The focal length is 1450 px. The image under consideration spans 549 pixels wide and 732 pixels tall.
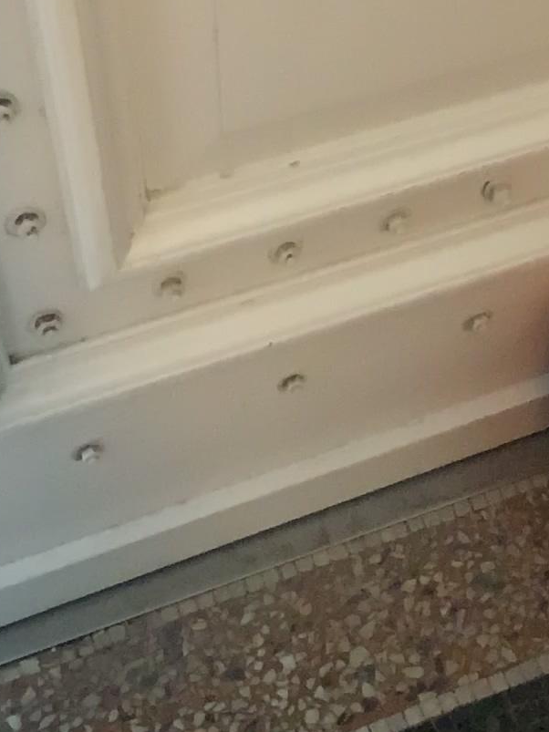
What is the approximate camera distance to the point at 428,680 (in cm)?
129

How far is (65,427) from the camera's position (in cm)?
115

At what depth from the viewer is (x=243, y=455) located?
4.19 feet

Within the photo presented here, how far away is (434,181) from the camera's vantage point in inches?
42.0

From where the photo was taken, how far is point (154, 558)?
52.4 inches

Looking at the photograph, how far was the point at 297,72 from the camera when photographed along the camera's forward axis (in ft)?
3.11

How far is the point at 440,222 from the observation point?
1125 millimetres

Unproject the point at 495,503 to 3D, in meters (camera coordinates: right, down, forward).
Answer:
(0.21, 0.13, 1.39)

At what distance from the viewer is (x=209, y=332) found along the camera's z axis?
109 centimetres

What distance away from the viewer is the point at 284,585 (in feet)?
4.41
